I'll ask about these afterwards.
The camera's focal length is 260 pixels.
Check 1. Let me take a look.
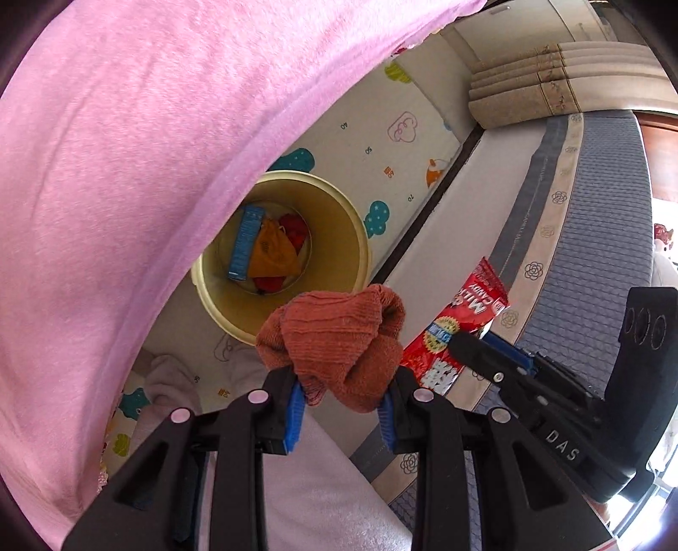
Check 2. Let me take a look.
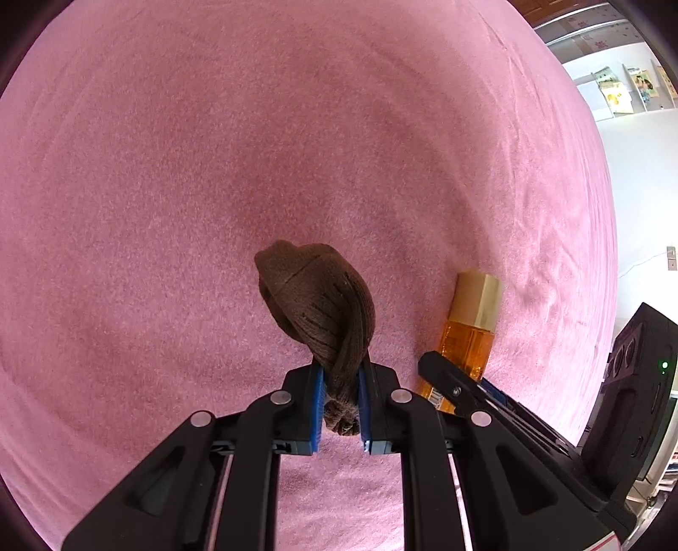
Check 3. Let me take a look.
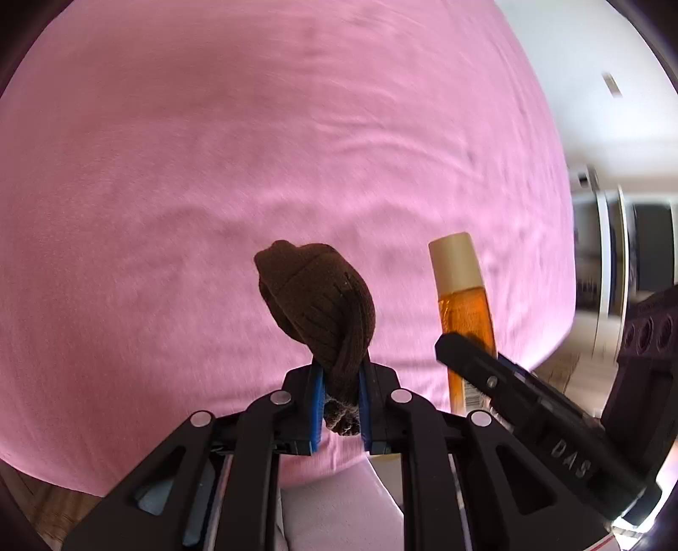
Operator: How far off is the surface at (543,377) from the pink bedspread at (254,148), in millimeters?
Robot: The distance is about 1440 mm.
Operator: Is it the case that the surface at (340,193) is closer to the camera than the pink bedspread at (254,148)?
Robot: No.
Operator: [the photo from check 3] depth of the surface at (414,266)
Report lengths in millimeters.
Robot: I'd say 293 mm.
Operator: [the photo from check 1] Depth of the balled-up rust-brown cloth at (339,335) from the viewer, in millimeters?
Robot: 88 mm from the camera.
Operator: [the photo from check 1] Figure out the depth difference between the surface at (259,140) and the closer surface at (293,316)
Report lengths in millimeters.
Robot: 89 mm.
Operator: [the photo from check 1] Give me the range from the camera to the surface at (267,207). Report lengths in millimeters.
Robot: Roughly 575 mm from the viewpoint.
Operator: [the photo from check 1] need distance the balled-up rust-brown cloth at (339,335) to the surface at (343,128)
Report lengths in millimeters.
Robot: It comes to 697 mm.
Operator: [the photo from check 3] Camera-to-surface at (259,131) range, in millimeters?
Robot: I'd estimate 214 mm.
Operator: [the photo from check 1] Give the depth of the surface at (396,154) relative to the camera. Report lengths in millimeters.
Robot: Roughly 707 mm from the viewpoint.
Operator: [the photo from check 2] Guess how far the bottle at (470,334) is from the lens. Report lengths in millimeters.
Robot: Estimated at 162 mm.
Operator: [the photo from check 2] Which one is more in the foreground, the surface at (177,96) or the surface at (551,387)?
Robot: The surface at (177,96) is nearer.
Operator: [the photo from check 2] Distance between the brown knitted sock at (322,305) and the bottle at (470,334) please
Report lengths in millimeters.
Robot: I'd say 120 mm.
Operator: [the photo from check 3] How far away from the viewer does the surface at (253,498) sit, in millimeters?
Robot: It's about 40 mm away.
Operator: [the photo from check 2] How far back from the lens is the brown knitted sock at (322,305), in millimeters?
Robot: The camera is 95 mm from the brown knitted sock at (322,305).
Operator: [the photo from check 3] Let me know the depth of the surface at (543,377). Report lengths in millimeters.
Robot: 944 mm.
